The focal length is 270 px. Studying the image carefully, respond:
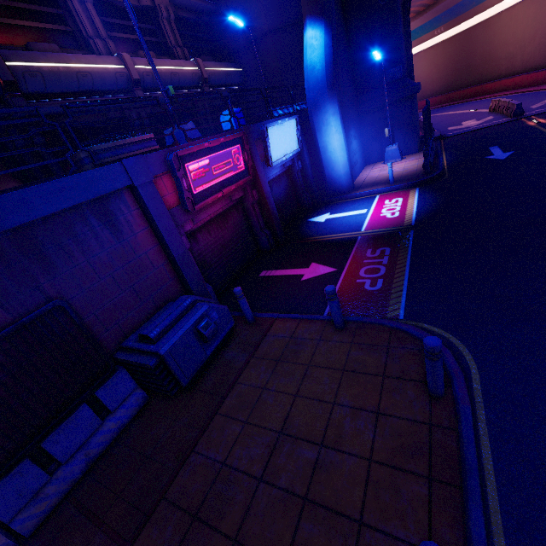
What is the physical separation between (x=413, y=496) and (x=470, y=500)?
1.91 feet

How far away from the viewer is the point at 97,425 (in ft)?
17.1

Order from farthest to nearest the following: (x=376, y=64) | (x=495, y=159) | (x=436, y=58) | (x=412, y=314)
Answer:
(x=436, y=58), (x=376, y=64), (x=495, y=159), (x=412, y=314)

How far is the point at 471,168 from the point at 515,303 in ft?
34.1

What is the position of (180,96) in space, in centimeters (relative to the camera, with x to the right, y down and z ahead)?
(-266, -506, 785)

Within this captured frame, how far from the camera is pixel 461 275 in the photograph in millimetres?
6598

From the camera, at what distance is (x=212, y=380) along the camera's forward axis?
595 cm

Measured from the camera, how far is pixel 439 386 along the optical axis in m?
3.99

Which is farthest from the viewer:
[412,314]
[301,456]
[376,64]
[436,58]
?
[436,58]

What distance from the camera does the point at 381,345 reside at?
529 centimetres

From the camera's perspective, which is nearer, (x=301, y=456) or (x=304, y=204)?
(x=301, y=456)

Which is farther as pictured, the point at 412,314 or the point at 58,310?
the point at 412,314

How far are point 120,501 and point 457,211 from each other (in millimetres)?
11822

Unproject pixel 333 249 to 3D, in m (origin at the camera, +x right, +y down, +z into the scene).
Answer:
(2.22, -0.87, 10.08)

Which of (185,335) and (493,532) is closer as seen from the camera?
(493,532)

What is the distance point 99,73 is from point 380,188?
13.3m

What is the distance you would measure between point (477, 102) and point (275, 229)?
1373 inches

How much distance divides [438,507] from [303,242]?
30.7 ft

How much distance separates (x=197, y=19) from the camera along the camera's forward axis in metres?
17.1

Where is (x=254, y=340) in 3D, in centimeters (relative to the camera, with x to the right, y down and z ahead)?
(-45, 165, 664)

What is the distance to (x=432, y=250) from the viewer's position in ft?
26.1

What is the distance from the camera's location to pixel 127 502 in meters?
4.22

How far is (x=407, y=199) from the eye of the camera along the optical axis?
12094 millimetres
